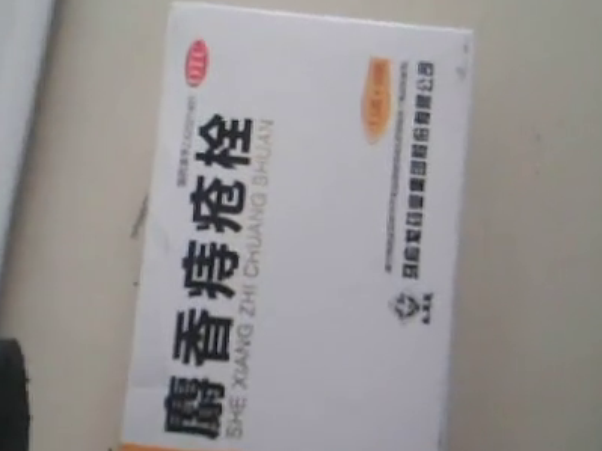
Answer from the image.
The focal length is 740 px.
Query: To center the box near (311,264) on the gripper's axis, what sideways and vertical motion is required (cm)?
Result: 0.3 to the left, 2.0 up
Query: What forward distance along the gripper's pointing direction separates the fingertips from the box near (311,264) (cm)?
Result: 0.7
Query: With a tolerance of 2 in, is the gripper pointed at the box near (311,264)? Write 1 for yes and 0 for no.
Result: 1
